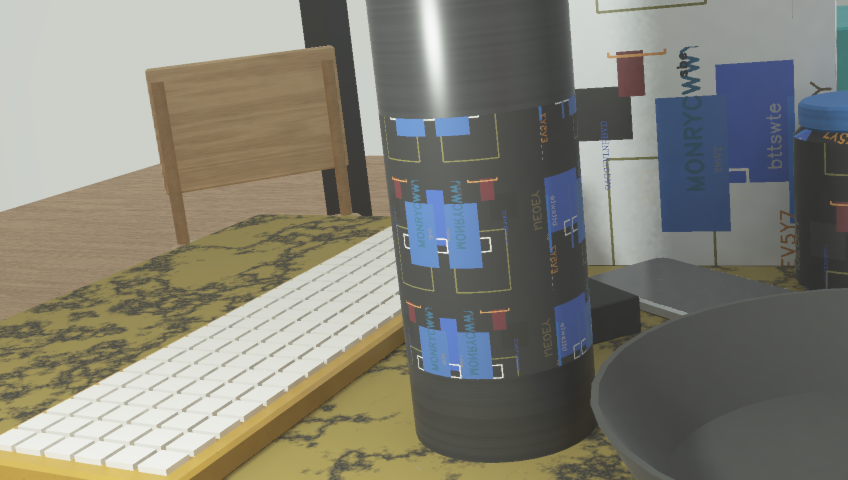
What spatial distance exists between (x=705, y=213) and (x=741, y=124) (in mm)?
64

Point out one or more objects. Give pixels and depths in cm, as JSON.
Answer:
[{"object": "keyboard", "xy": [223, 381], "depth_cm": 56.3}]

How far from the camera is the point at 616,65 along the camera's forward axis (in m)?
0.710

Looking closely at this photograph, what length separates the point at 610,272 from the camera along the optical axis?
2.316 ft

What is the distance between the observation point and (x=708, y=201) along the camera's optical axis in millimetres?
712

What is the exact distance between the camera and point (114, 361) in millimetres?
663

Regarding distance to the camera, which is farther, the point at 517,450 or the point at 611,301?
the point at 611,301

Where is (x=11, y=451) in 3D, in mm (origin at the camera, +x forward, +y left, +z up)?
(507, 197, -101)

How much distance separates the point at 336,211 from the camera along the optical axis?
11.336 ft

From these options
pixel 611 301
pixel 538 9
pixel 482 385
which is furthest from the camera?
pixel 611 301

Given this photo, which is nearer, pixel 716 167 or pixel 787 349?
pixel 787 349

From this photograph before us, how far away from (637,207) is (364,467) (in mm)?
328

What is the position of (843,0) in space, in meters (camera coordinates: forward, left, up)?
(4.623, -1.822, 1.040)

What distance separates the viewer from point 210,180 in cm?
237.5

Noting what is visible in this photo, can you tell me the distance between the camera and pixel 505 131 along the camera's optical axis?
0.437 m

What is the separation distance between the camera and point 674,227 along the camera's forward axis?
2.378ft

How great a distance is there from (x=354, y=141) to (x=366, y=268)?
2.714 metres

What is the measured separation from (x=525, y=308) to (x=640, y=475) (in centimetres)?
10.5
